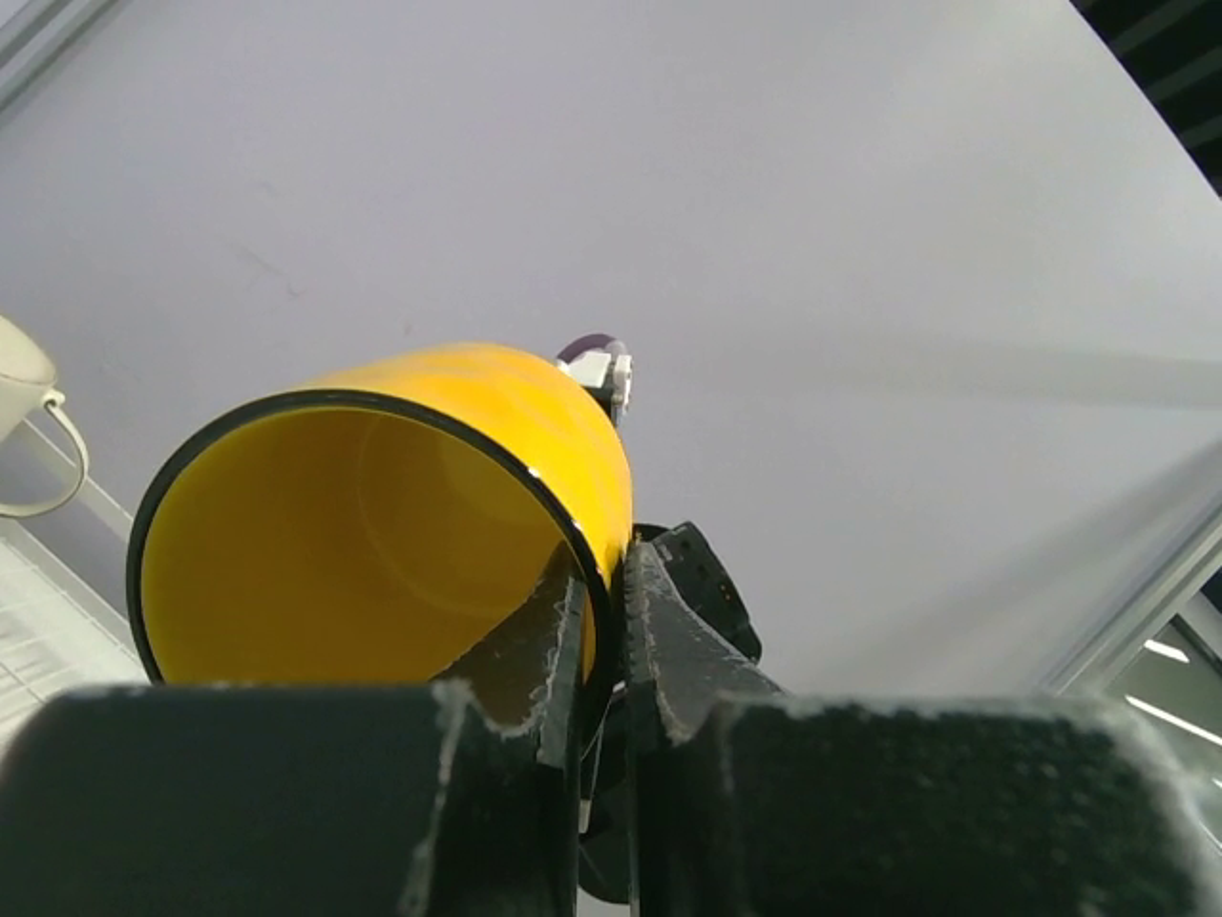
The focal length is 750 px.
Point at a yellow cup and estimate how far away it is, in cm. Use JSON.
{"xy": [350, 526], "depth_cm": 17.9}
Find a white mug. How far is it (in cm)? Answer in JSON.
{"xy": [27, 371], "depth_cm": 44.9}
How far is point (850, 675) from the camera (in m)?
0.671
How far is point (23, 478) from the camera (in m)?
0.615
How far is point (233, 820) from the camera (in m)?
0.031
